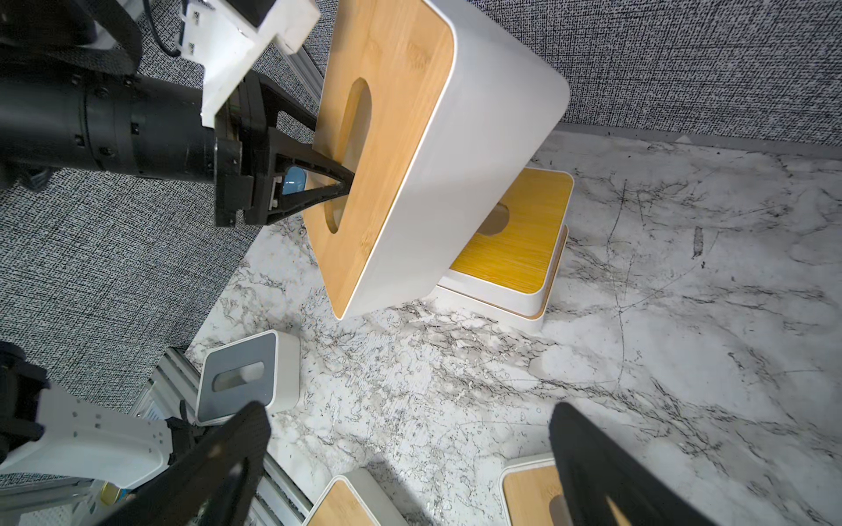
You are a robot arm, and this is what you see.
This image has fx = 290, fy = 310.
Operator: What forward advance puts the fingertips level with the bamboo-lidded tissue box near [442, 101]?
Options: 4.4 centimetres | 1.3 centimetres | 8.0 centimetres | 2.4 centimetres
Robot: 8.0 centimetres
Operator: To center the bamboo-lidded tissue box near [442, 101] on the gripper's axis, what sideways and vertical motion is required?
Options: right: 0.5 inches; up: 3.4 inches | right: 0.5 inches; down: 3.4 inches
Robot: right: 0.5 inches; up: 3.4 inches
